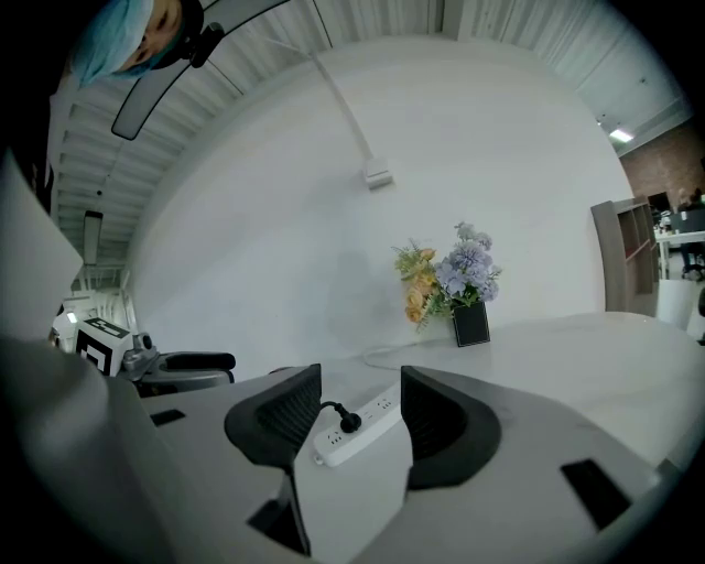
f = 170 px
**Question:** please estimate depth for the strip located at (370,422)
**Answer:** About 22.4 centimeters from the camera.

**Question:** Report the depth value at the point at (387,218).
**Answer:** Looks like 53.0 centimeters.

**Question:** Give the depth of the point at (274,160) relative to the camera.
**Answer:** 61.9 centimeters.

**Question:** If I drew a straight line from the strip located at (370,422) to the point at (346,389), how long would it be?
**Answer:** Close to 17.6 centimeters.

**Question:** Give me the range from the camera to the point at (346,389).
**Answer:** Looks like 38.7 centimeters.

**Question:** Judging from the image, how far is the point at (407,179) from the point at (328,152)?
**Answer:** I get 33.2 centimeters.

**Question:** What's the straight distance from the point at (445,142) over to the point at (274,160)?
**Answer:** The distance is about 72.6 centimeters.

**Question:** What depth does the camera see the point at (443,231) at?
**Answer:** Approximately 49.4 centimeters.

